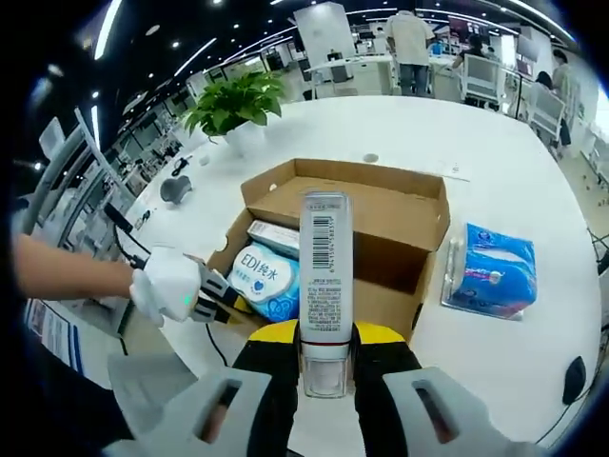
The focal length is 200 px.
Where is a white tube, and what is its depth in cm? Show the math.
Pixel: (326, 218)
Opposite edges: (300, 295), (351, 295)
Apparent size = 351 − 300 = 51 px
True size ≈ 2.6 cm
Depth = focal length × true size / apparent size = 200 × 2.6 / 51 = 10.2 cm
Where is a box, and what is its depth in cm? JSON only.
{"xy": [401, 205], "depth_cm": 28.7}
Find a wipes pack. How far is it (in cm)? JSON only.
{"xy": [265, 276], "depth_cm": 26.5}
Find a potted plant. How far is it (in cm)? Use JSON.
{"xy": [231, 107], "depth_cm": 50.2}
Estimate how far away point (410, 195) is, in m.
0.310
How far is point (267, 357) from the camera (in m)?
0.071
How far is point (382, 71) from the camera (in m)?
2.130
